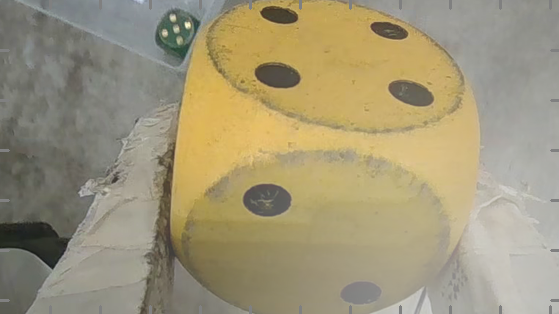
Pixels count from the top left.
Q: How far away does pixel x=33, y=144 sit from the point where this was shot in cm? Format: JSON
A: {"answer_cm": 64.1}
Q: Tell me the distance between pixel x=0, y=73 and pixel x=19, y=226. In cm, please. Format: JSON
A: {"answer_cm": 23.2}
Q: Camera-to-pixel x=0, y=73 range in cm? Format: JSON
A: {"answer_cm": 64.7}
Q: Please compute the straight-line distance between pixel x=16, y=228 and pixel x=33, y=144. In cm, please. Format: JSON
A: {"answer_cm": 13.1}
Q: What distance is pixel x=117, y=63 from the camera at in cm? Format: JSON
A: {"answer_cm": 64.6}
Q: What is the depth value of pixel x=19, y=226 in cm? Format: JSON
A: {"answer_cm": 57.3}
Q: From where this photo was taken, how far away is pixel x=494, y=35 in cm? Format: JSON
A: {"answer_cm": 63.8}
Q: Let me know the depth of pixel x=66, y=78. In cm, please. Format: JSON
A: {"answer_cm": 64.6}
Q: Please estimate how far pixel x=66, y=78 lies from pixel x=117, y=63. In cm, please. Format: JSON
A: {"answer_cm": 7.7}
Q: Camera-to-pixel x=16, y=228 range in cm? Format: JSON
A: {"answer_cm": 56.8}
